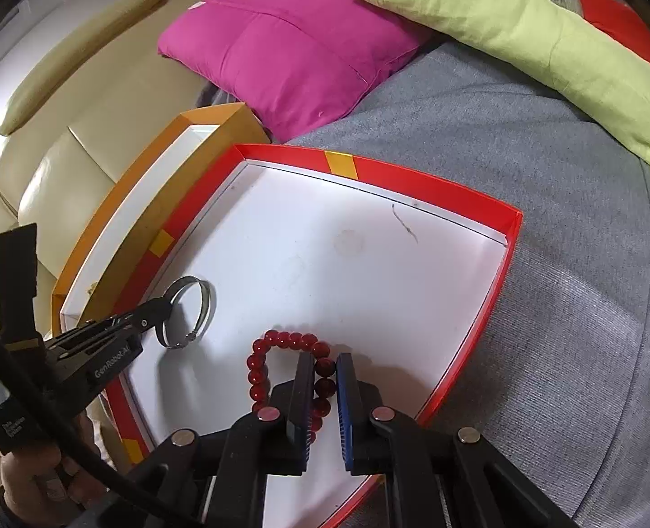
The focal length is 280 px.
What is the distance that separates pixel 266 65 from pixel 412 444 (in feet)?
1.131

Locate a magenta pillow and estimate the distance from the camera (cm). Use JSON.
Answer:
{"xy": [290, 51], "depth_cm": 24.5}

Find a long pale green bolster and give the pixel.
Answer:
[520, 33]

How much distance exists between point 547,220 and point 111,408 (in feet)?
1.174

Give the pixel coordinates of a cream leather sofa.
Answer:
[68, 168]

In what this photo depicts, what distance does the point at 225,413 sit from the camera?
14.4 centimetres

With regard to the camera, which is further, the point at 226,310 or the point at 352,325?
the point at 226,310

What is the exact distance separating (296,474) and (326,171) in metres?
0.194

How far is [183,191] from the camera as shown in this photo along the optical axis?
0.242 m

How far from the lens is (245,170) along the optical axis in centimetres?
27.3

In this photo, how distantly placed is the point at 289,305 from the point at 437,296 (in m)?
0.086

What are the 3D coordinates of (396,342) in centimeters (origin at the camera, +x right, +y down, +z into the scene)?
(3.6, 3.9, 13.2)

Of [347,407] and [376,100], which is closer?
[347,407]

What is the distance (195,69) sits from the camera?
0.301 meters

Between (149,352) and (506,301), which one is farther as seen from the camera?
(149,352)

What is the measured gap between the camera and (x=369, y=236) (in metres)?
0.171

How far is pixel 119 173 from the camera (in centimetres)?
34.8

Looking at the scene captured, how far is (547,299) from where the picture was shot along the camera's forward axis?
0.382ft

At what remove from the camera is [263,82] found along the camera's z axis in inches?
10.14

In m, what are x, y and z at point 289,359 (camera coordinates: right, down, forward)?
(-0.020, 0.053, 0.148)
